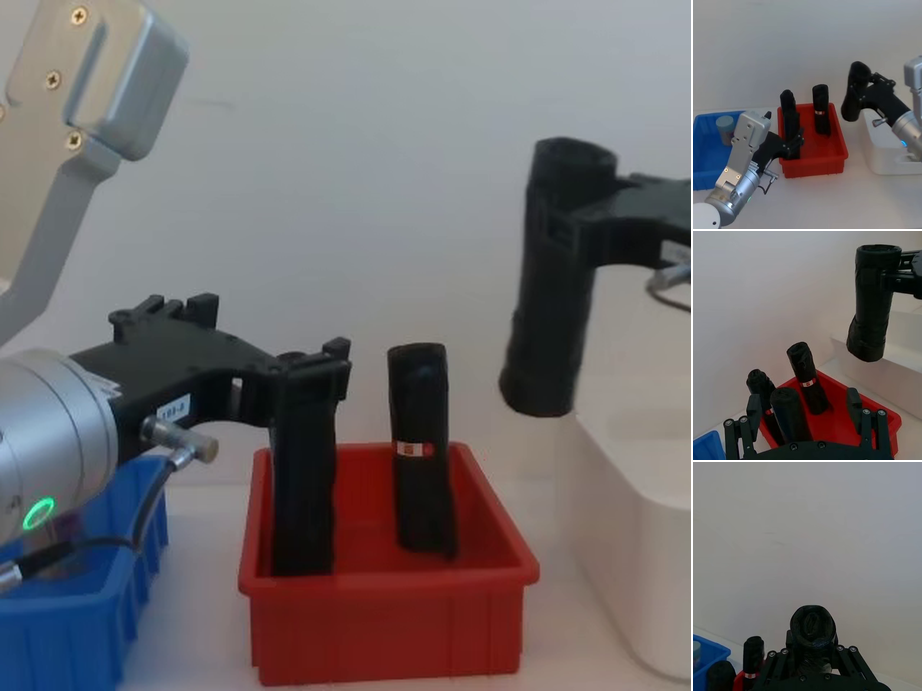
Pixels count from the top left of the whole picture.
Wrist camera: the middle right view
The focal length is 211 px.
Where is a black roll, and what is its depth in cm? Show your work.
Pixel: (789, 413)
Endpoints: (776, 419), (803, 411)
Size in the image = sqrt((803 - 776)^2 + (419 - 411)^2) = 28 px
Real size: about 3.8 cm
Depth = focal length * real size / size in the image = 211 * 3.8 / 28 = 28.6 cm
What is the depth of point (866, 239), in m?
0.638
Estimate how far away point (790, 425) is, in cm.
28.1
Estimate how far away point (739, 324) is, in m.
0.498
